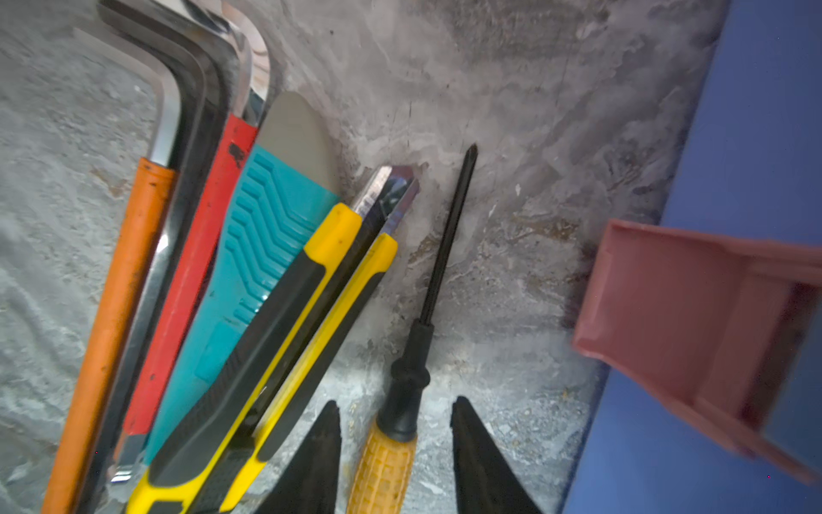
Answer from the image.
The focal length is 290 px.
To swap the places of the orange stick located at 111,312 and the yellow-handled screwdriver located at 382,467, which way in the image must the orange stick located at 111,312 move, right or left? right
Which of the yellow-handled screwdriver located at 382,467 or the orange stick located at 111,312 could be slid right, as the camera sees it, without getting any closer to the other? the yellow-handled screwdriver
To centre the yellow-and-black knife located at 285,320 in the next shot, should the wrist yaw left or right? left
